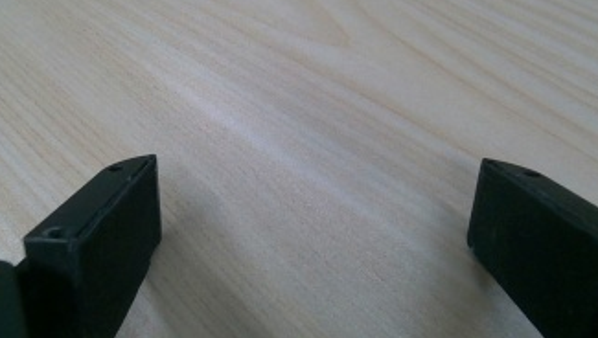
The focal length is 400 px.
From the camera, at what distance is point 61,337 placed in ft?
0.200

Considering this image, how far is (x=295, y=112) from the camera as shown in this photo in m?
0.122

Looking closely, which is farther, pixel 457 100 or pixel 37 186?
pixel 457 100

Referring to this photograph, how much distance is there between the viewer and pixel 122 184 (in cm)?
7.2

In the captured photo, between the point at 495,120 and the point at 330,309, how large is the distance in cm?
7.6

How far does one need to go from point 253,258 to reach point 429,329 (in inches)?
1.77

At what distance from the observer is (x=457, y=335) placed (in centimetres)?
9.7

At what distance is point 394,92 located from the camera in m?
0.127

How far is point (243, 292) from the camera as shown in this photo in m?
0.098

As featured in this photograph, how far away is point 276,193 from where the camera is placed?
11.0 centimetres

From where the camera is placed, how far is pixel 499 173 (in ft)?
0.264

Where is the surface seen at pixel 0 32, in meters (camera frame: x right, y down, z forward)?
(-0.104, -0.048, 0.130)

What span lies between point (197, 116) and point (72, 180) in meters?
0.039

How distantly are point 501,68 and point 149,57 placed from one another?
116mm

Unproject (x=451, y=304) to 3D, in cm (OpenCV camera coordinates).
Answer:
(3.7, 3.3, 10.0)

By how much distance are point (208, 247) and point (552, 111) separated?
4.37 inches

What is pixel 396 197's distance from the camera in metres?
0.111

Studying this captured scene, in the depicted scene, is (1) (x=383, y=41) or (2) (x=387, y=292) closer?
(2) (x=387, y=292)

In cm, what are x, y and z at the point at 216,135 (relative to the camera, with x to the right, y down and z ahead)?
(-2.5, -1.0, 11.7)

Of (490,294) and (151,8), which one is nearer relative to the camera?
(490,294)

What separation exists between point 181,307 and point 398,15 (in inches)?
4.65
